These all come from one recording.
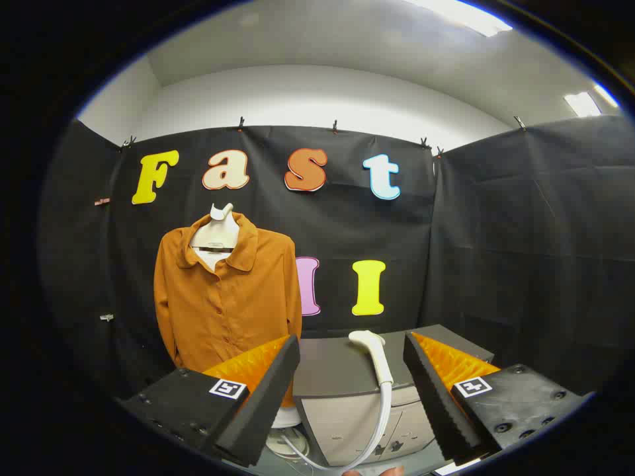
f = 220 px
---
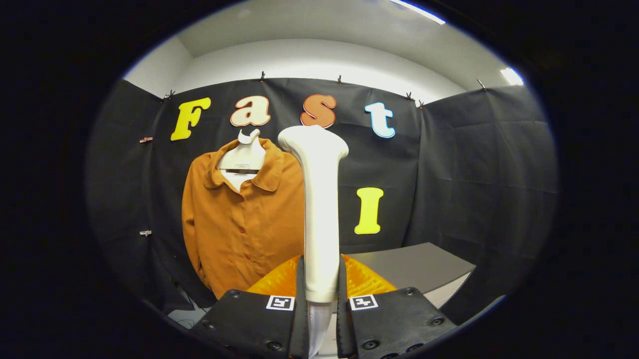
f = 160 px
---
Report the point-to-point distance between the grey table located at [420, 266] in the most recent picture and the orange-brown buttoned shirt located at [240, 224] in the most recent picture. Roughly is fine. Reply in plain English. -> ~23 inches
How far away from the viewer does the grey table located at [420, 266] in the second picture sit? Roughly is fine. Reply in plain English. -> The grey table located at [420, 266] in the second picture sits about 16 inches away.
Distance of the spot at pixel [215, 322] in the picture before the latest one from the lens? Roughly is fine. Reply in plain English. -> 20 inches.
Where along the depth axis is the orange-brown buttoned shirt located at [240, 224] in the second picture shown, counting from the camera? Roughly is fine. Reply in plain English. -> I'd estimate 15 inches.
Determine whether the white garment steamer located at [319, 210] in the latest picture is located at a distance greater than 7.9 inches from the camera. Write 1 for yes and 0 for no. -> 0
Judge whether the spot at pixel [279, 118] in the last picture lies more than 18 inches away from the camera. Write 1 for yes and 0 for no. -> 1
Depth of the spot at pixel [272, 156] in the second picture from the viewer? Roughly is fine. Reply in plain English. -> 16 inches or so.
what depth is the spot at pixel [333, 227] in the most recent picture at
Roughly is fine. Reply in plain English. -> Approximately 5 inches.
